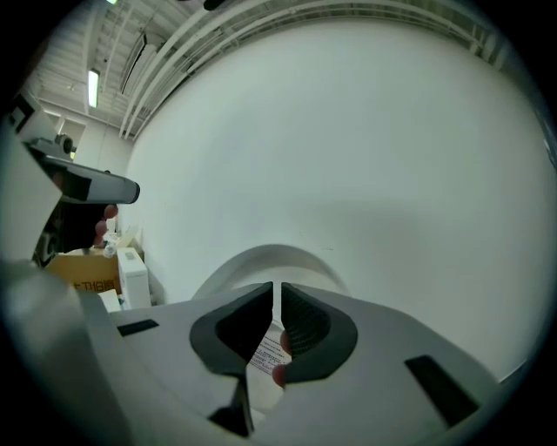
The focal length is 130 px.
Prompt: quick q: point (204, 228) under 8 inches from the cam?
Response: no

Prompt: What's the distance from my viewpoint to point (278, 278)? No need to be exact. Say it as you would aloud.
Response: nine inches

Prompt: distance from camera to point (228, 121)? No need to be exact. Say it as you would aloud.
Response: seventeen inches

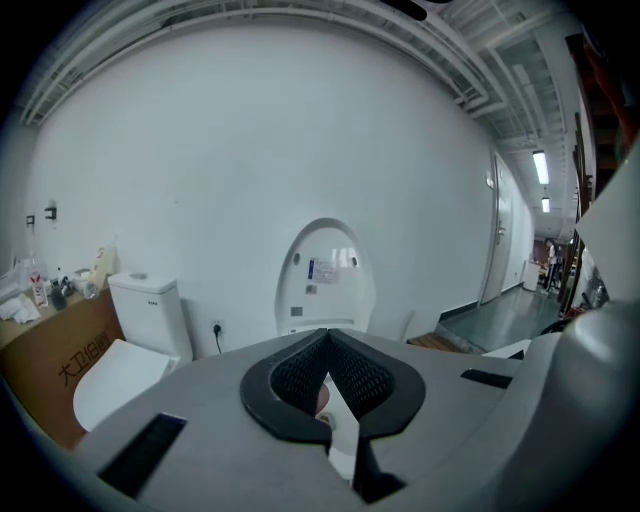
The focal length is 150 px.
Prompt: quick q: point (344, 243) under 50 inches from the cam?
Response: yes

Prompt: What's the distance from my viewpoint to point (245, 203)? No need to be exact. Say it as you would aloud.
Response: twenty-four inches

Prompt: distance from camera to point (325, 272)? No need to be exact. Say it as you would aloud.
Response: twenty-six inches

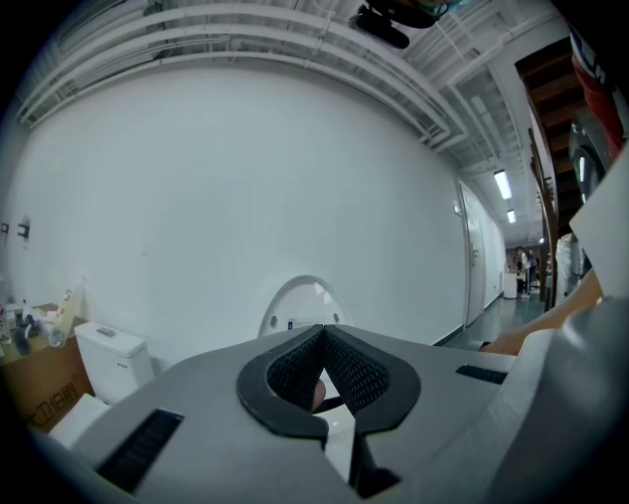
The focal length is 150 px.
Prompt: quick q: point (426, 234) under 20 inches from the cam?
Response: no

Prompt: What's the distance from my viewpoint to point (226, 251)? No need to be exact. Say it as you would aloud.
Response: twenty-three inches

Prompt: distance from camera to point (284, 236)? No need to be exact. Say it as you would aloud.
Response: twenty-six inches

